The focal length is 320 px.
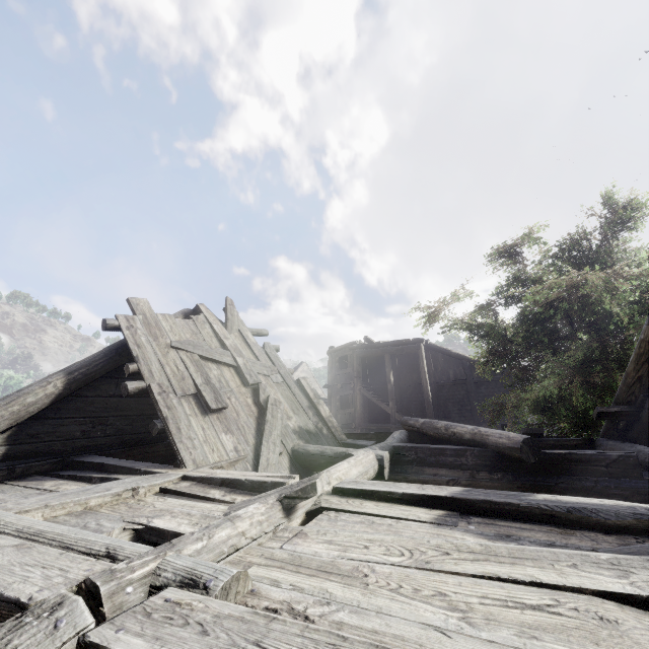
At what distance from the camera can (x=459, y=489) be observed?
3.23 metres

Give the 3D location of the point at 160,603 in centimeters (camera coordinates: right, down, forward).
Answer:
(-68, 116, 135)

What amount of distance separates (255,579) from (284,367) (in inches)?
253

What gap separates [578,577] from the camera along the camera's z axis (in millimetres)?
1677

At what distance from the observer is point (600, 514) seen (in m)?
2.57

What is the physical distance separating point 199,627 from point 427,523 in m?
1.99

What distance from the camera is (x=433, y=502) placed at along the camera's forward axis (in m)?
3.02

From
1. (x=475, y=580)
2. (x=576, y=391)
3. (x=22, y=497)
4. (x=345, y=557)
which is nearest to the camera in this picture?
(x=475, y=580)

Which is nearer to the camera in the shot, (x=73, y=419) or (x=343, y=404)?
(x=73, y=419)

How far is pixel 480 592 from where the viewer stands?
1.64 metres

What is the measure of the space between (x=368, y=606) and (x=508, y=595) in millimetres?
705

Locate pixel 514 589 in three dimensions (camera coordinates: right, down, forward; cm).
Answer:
(97, 135, 165)

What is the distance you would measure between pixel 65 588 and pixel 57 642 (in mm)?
256

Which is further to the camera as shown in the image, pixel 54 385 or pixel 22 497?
pixel 54 385

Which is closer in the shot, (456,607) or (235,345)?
(456,607)

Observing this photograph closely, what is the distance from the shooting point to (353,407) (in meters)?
22.5

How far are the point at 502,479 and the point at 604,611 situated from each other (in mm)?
5347

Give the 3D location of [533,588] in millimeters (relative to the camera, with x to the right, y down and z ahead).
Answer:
(1062, 1340, 1646)

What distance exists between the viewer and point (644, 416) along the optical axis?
6250 mm

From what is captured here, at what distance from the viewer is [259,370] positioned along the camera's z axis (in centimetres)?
736

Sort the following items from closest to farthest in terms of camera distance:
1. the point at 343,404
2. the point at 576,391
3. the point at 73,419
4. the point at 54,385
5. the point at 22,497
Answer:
the point at 22,497, the point at 54,385, the point at 73,419, the point at 576,391, the point at 343,404

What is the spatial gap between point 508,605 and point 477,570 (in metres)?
0.26

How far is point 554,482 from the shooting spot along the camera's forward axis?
5.81 m
